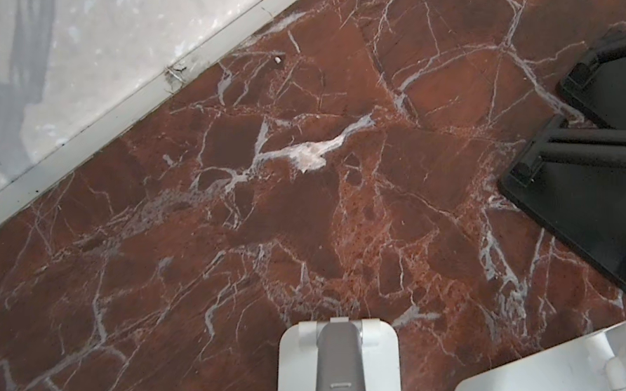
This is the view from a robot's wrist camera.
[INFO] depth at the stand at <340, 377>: 21.2 cm
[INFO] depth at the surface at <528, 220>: 29.9 cm
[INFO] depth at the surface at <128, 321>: 29.1 cm
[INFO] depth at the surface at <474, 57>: 35.0 cm
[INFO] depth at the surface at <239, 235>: 30.6 cm
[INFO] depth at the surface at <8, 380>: 28.3 cm
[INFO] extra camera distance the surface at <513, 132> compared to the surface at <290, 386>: 6.1 cm
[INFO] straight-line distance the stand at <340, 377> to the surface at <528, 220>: 16.8 cm
